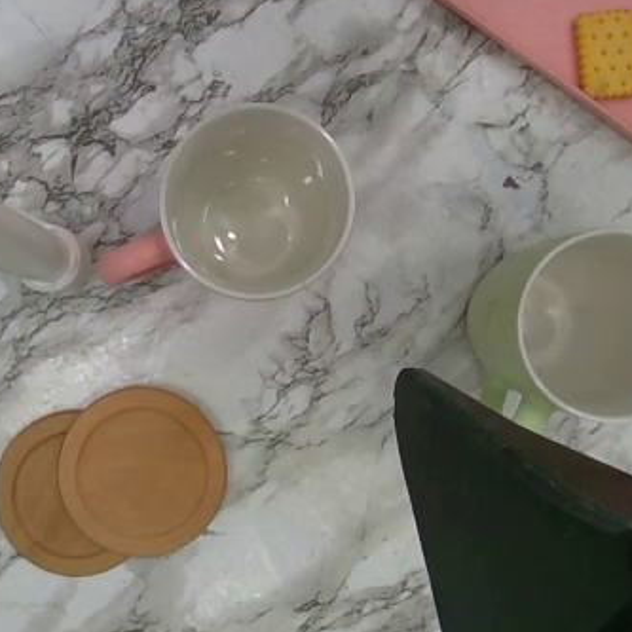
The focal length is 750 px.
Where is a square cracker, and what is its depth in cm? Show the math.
Position in the image: (606, 35)
Endpoints: (604, 12), (613, 97)
Span in the image = sqrt((613 - 604)**2 + (97 - 12)**2) = 85 px
Real span ~ 4.7 cm
Distance from the camera = focal length * real span / span in the image = 750 * 4.7 / 85 = 41.5 cm
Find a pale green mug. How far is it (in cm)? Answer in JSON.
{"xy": [589, 321], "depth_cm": 38.2}
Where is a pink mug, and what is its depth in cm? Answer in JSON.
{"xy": [257, 186], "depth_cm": 39.7}
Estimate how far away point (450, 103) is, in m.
0.41
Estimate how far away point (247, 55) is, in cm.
41.5
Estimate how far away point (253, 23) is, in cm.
41.5
